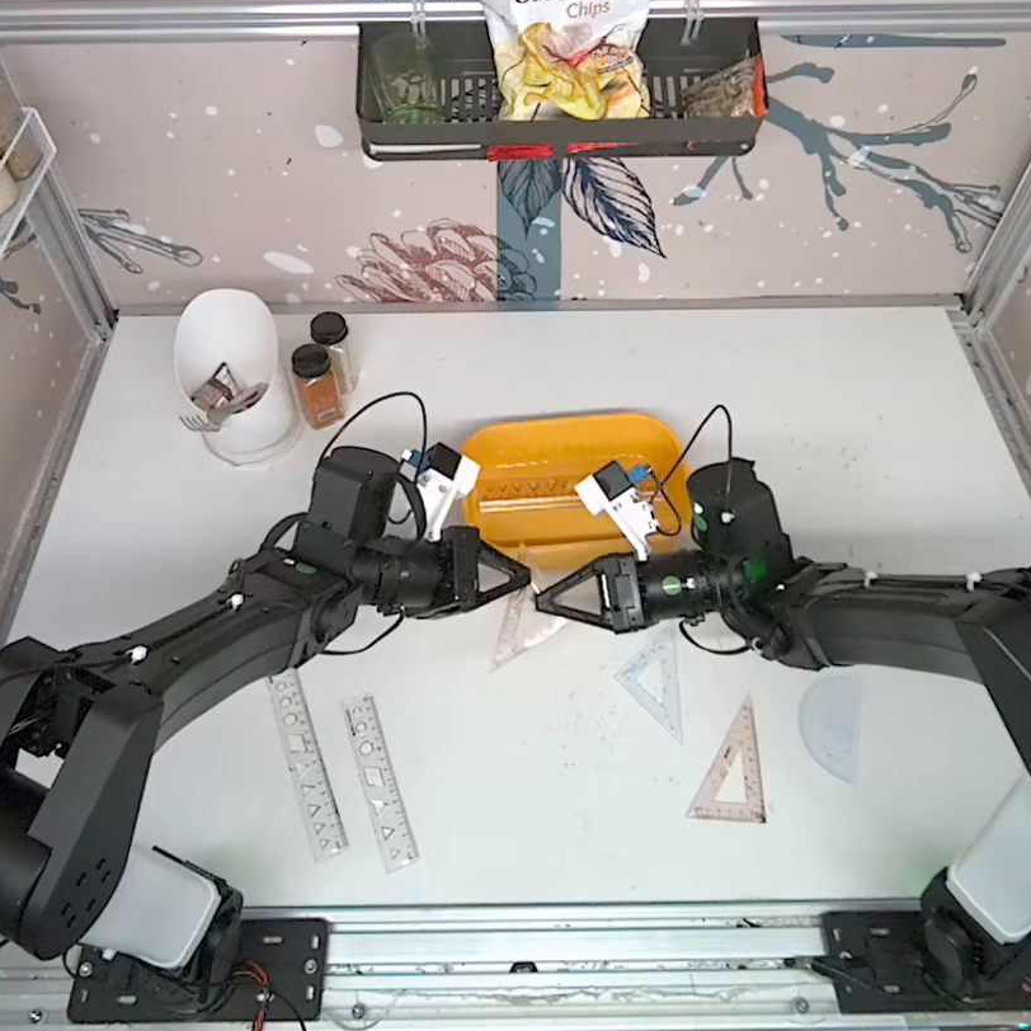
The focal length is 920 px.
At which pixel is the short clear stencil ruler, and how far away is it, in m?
(389, 818), 0.824 m
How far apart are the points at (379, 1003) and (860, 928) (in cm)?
39.6
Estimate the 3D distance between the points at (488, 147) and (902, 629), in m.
0.58
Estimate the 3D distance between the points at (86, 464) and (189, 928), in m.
0.60
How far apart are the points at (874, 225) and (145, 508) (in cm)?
97.2
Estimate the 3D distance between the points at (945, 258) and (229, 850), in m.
1.10
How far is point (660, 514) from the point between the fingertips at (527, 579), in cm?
13.4
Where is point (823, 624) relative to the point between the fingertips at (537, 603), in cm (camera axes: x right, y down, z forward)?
19.6, -2.8, -17.6
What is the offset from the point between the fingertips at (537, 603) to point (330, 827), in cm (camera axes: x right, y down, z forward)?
-18.5, 19.5, -1.4
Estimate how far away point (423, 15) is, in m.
0.92
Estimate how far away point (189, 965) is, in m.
0.63
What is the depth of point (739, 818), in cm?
82.4
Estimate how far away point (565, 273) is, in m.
1.24
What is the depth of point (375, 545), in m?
0.76
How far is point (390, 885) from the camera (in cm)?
80.5
